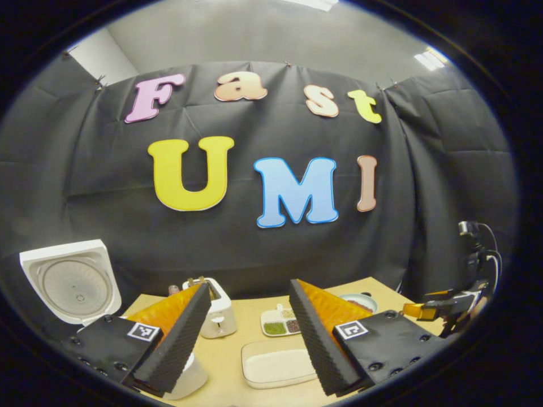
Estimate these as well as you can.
<question>Pick the nearer of pixel 111,124 and pixel 354,104. Tell me briefly.</question>
<answer>The nearer one is pixel 111,124.</answer>
<question>Pick the nearer of pixel 139,203 and pixel 225,288. Tell me briefly.</question>
<answer>The nearer one is pixel 139,203.</answer>
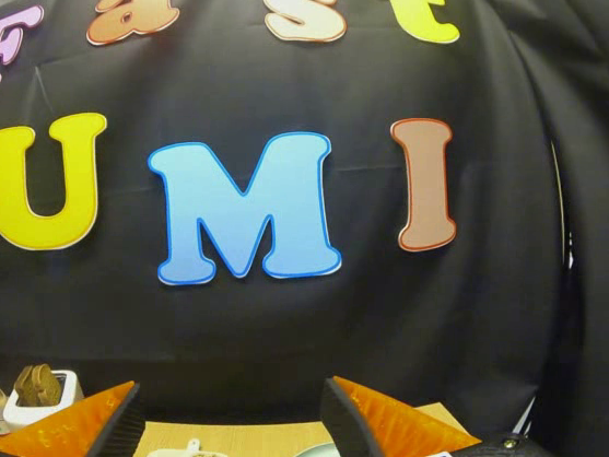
<question>Pick the nearer of pixel 359,24 and pixel 95,354. Tell me briefly.</question>
<answer>The nearer one is pixel 95,354.</answer>
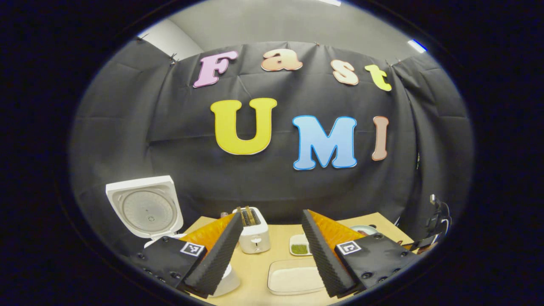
<question>Pick the nearer of pixel 355,213 and pixel 177,202. Tell me briefly.</question>
<answer>The nearer one is pixel 177,202.</answer>
